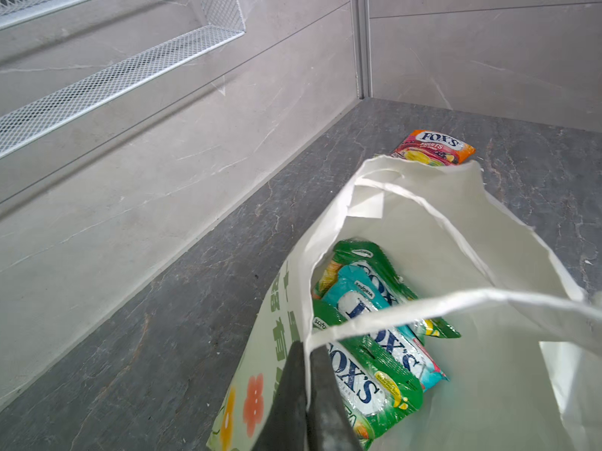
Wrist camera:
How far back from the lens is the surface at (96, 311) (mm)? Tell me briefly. Seen from the camera, the surface at (96, 311) lies at a depth of 478 mm.
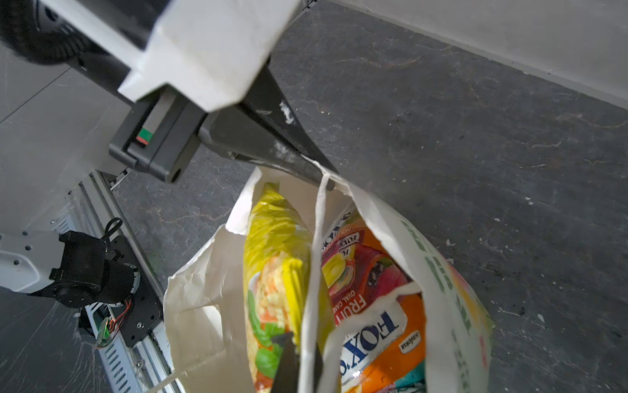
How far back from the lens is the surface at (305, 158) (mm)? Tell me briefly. Seen from the camera, the surface at (305, 158) lies at a depth of 147 mm.
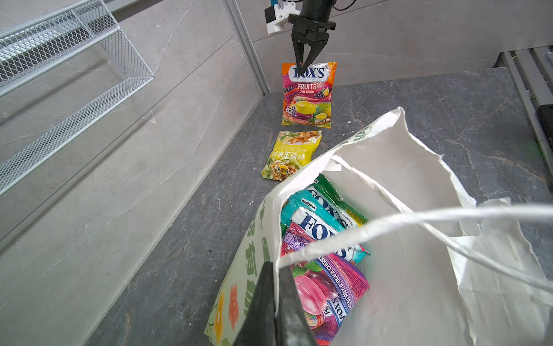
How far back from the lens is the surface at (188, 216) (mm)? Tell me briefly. Seen from the camera, the surface at (188, 216) lies at a depth of 522 mm.
